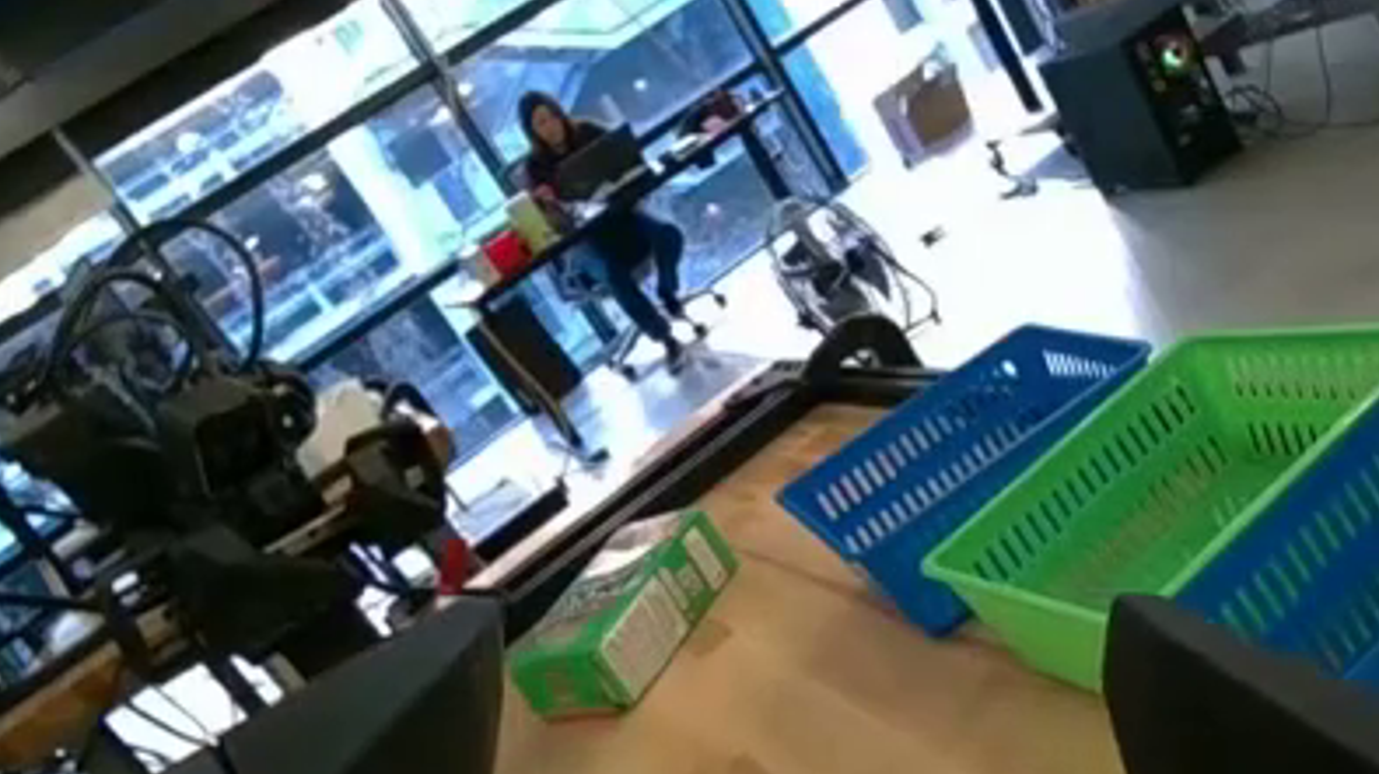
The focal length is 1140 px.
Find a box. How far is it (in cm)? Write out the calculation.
Pixel: (593, 660)
Endpoints: (543, 713), (708, 522)
Apparent size = √((708 - 543)² + (713 - 522)²) = 252 px
Physical size ≈ 13.5 cm
Depth = focal length × physical size / apparent size = 1140 × 13.5 / 252 = 61.1 cm
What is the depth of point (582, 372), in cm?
428.8
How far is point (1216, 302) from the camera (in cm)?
262.1
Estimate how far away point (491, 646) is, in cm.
10.4
